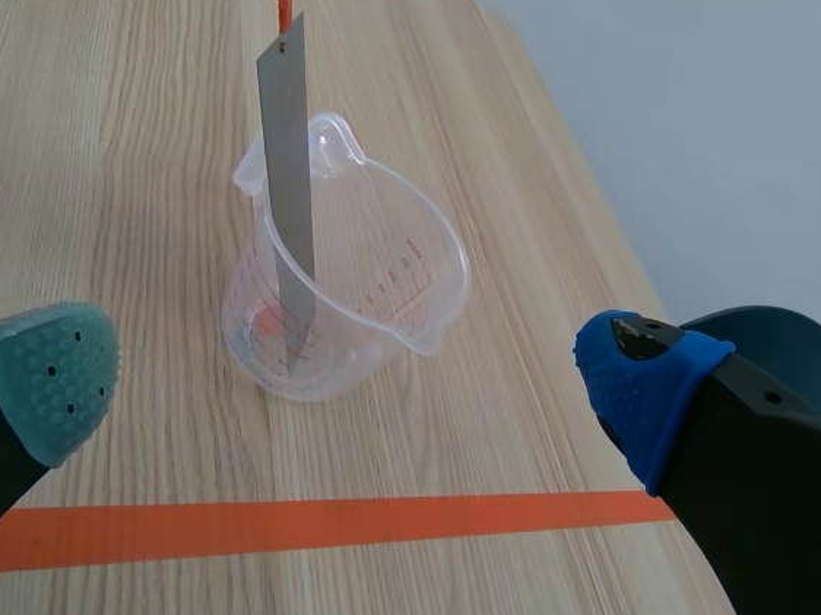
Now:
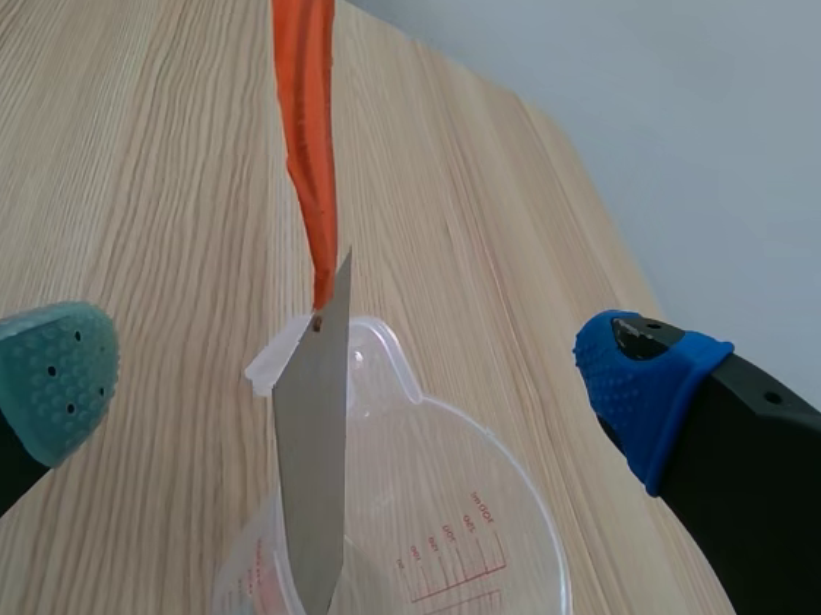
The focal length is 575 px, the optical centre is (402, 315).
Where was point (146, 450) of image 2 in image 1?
[164, 229]
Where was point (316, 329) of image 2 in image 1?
[281, 50]
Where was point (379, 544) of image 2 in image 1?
[343, 302]
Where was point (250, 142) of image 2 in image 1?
[224, 20]
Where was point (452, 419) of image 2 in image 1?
[387, 178]
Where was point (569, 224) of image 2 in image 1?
[513, 106]
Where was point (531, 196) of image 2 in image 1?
[478, 81]
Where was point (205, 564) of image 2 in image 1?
[214, 303]
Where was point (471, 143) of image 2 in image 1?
[423, 34]
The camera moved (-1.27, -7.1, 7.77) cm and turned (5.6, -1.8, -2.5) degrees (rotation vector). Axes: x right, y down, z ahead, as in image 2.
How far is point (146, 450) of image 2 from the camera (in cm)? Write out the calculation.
Match in image 1: (164, 229)
Lens distortion: small
Without the rotation = (164, 229) rotated by (-5.6, 1.8, 2.5) degrees = (190, 277)
Disparity in y = 277 - 450 = -173 px
Pixels from centre = 277 - 315 = -38 px
Depth = (focal length * move down - pixels from centre * move ahead) / disparity = (575 * (-7.1) - (-38) * 7.77) / (-173) = (-4082.5 - (-295.26)) / (-173) = -3787.24 / (-173) = 21.9 cm
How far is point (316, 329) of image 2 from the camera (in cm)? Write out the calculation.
Match in image 1: (281, 50)
Lens distortion: small
Without the rotation = (281, 50) rotated by (-5.6, 1.8, 2.5) degrees = (314, 112)
Disparity in y = 112 - 329 = -217 px
Pixels from centre = 112 - 315 = -203 px
Depth = (focal length * move down - pixels from centre * move ahead) / disparity = (575 * (-7.1) - (-203) * 7.77) / (-217) = (-4082.5 - (-1577.31)) / (-217) = -2505.19 / (-217) = 11.5 cm
